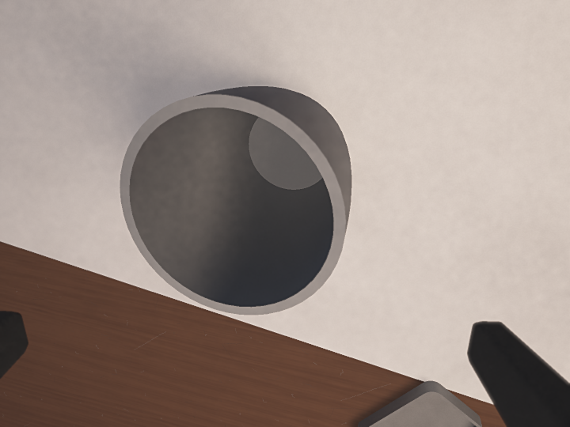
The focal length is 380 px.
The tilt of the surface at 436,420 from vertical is 90°.
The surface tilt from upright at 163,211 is 2°.
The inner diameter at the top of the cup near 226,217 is 86 mm.
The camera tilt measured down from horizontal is 63°.
